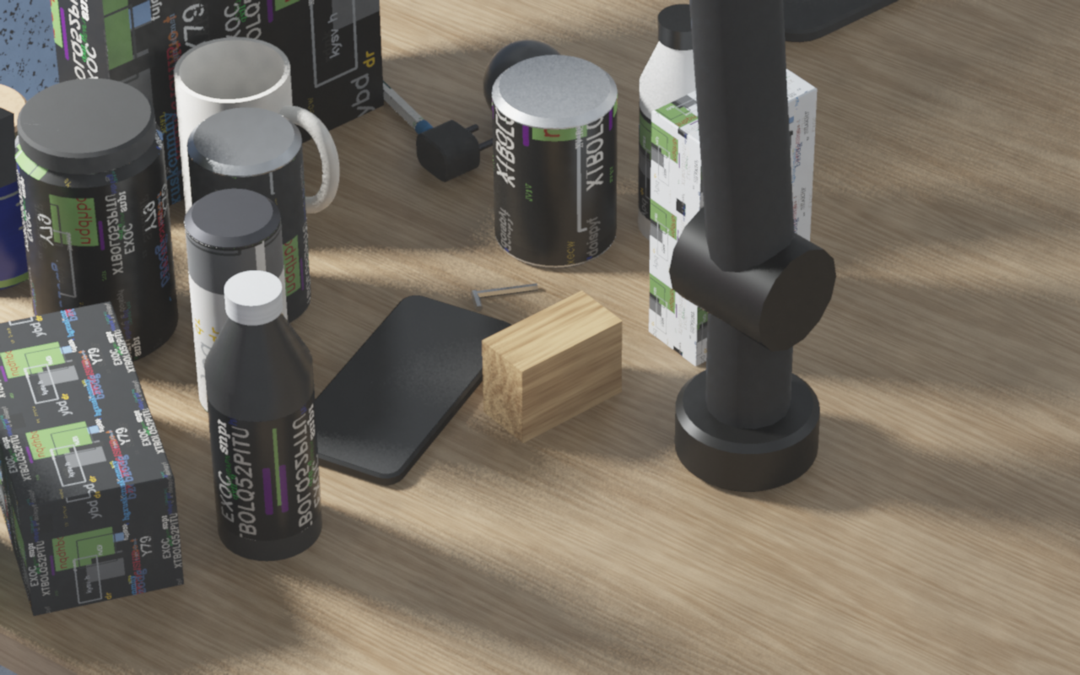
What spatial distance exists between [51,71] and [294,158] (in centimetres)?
69.4

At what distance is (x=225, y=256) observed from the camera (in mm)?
2004

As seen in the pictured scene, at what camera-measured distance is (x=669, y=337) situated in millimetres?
2131

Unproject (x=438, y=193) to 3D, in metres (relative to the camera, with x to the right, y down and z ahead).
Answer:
(-0.063, -0.089, 2.258)

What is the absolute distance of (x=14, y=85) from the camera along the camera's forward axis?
2707 millimetres

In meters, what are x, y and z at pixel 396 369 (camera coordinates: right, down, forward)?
(-0.083, 0.018, 2.110)

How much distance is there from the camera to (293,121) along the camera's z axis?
2.164 m

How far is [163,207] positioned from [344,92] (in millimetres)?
248

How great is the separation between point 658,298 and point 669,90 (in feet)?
0.408

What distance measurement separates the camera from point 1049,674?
191.9 centimetres

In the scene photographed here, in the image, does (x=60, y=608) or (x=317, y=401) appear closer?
(x=60, y=608)

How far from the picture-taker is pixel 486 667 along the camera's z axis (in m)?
1.926

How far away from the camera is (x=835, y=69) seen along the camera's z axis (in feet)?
7.744

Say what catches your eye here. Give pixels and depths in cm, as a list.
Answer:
- block (552,366): 205.2 cm
- hex key (500,292): 217.4 cm

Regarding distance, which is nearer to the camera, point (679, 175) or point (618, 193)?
point (679, 175)

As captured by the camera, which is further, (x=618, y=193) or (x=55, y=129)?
(x=618, y=193)

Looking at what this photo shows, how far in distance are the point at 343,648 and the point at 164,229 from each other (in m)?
0.297

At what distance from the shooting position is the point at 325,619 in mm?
1956
